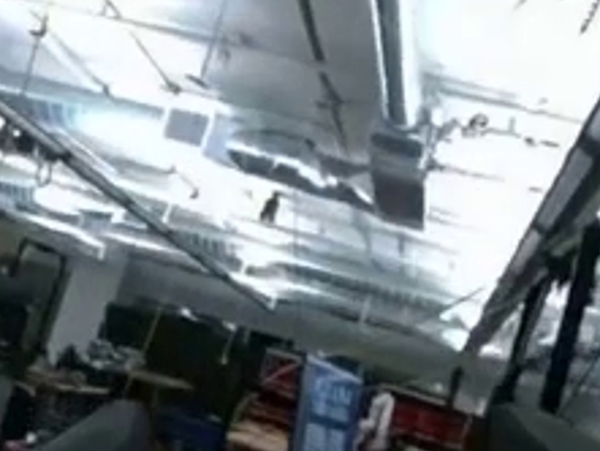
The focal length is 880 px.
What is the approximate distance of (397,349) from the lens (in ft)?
18.201

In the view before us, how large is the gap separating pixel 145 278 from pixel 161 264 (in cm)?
14.1

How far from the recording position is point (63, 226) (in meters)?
5.775

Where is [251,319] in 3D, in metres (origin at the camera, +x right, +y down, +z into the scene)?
(-0.329, 0.616, 5.710)

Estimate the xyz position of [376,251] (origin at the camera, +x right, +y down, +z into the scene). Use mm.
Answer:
(474, 173, 5683)

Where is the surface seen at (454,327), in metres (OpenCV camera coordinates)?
(0.962, 0.647, 5.567)

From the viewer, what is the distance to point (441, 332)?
5554mm

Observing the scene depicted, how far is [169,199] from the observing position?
579.0cm

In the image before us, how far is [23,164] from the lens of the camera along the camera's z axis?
5.752 m

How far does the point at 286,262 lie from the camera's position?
18.879 ft

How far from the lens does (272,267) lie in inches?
226.83

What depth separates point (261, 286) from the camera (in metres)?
5.749

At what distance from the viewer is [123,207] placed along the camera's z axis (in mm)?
5842
